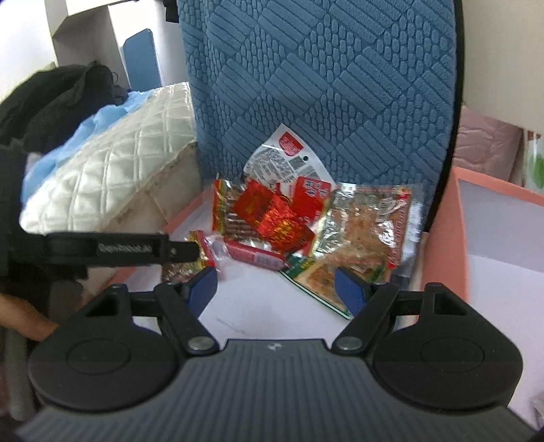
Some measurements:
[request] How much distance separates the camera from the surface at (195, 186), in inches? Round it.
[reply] It's 16 inches away.
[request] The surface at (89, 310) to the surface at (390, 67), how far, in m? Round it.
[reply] My estimate is 0.29 meters.
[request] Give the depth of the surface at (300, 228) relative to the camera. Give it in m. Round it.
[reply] It's about 0.33 meters away.
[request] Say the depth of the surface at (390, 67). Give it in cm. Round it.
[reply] Around 20 centimeters.
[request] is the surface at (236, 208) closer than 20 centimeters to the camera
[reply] no
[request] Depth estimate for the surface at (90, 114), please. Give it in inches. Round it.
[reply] About 18 inches from the camera.
